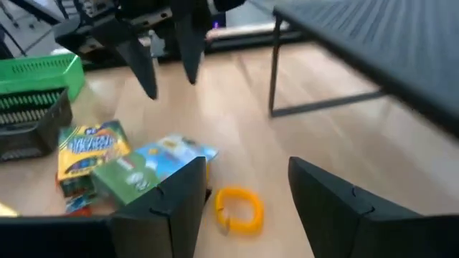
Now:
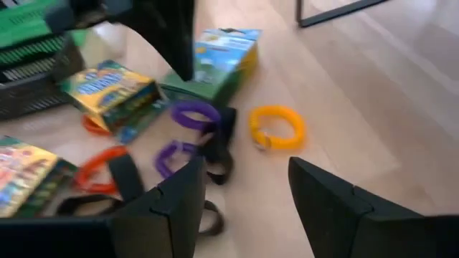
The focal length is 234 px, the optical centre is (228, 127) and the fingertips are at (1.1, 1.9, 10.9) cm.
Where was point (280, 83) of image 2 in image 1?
[247, 166]
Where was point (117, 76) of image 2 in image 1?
[110, 141]
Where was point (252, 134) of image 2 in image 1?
[217, 214]
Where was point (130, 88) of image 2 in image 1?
[108, 160]
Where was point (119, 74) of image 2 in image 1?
[113, 139]
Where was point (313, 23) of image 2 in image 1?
[283, 114]
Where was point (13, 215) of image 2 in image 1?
out of view
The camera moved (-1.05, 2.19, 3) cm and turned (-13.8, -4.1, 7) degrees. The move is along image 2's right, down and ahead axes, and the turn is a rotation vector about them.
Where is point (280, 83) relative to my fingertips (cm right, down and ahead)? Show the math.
Same point in image 1: (247, 166)
Lens distortion: small
Without the rotation = (247, 166) rotated by (13.8, 4.1, -7) degrees = (265, 106)
Disparity in y = 106 - 83 = 23 px
Pixels from centre = 106 - 127 = -21 px
Depth = (focal length * move down - pixels from centre * move ahead) / disparity = (234 * 2.19 - (-21) * 3) / 23 = (512.46 - (-63)) / 23 = 575.46 / 23 = 25.0 cm
Right of the camera = (x - centre x) * depth / focal length = (280 - 228) * 25.0 / 234 = 5.6 cm
Down from the camera = (y - centre y) * depth / focal length = (83 - 127) * 25.0 / 234 = -4.7 cm
Offset = (right, down, depth) - fingertips = (5.6, -4.7, 25.0) - (1.1, 1.9, 10.9) = (4.5, -6.6, 14.1) cm
If I closed now, would that point be between the fingertips? no
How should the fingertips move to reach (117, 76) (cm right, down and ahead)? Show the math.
Same point in image 1: (110, 141)
Lens distortion: small
Without the rotation = (110, 141) rotated by (13.8, 4.1, -7) degrees = (129, 98)
Disparity in y = 98 - 76 = 22 px
Pixels from centre = 98 - 127 = -29 px
Depth = (focal length * move down - pixels from centre * move ahead) / disparity = (234 * 2.19 - (-29) * 3) / 22 = (512.46 - (-87)) / 22 = 599.46 / 22 = 27.2 cm
Right of the camera = (x - centre x) * depth / focal length = (117 - 228) * 27.2 / 234 = -12.9 cm
Down from the camera = (y - centre y) * depth / focal length = (76 - 127) * 27.2 / 234 = -5.9 cm
Offset = (right, down, depth) - fingertips = (-12.9, -5.9, 27.2) - (1.1, 1.9, 10.9) = (-14.0, -7.8, 16.3) cm
If I closed now, would that point be between the fingertips? no
